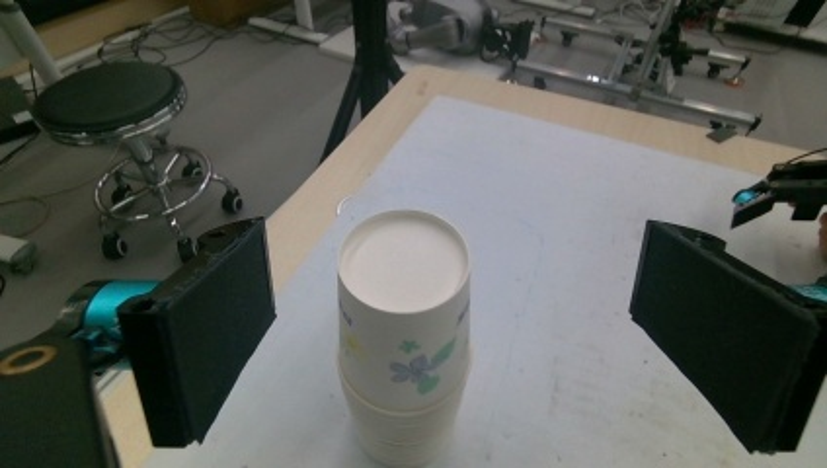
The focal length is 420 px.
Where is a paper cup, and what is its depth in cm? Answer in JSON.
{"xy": [402, 254], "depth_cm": 17.6}
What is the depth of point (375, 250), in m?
0.177
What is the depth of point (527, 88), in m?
0.658
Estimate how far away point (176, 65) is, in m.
1.969
